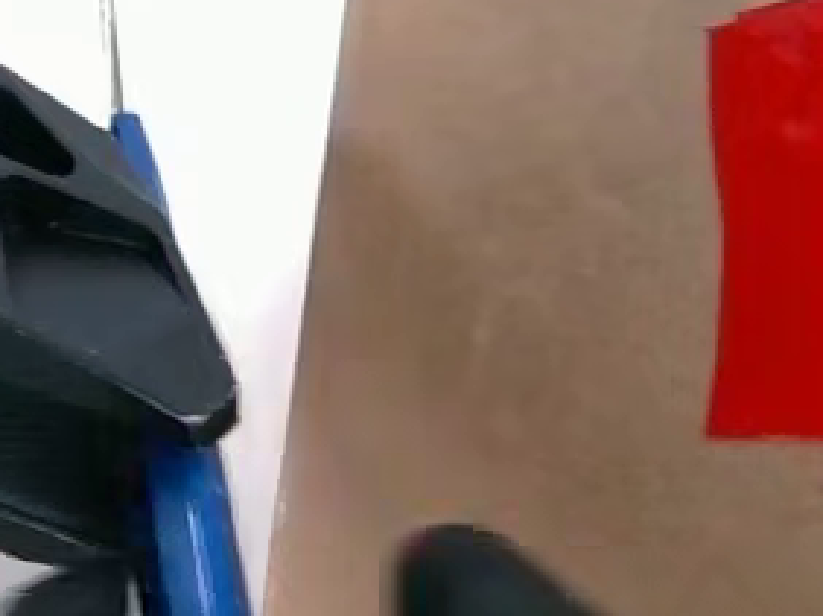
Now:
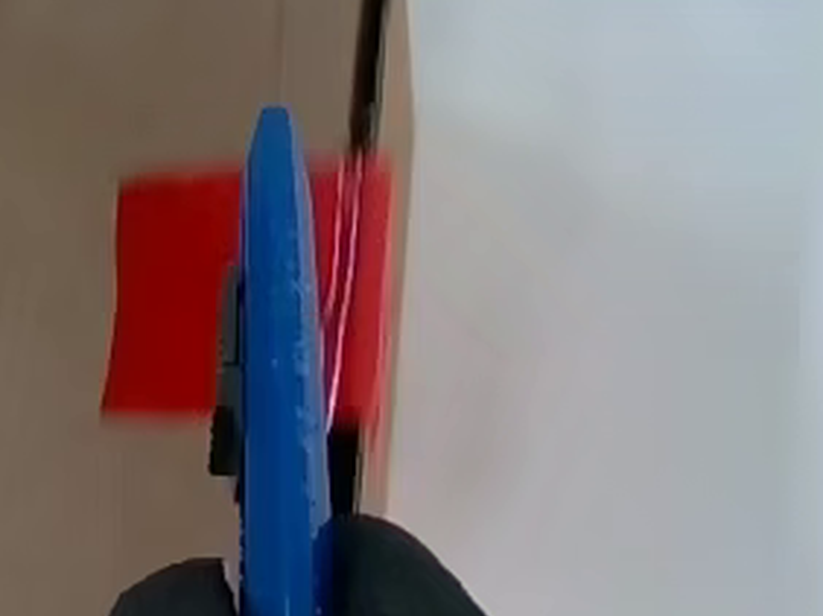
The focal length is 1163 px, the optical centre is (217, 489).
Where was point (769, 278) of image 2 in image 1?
out of view
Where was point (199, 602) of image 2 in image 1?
on the gripper
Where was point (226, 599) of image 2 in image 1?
on the gripper
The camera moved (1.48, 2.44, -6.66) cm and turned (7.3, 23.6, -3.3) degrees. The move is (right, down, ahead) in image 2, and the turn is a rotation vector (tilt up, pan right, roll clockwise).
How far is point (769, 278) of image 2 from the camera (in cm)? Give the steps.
Match in image 1: out of view, so can't triangulate
Estimated depth ~ 21.5 cm
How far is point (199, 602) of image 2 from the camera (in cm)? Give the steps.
Match in image 1: it moves with the camera, so can't triangulate
Estimated depth ~ 7.8 cm
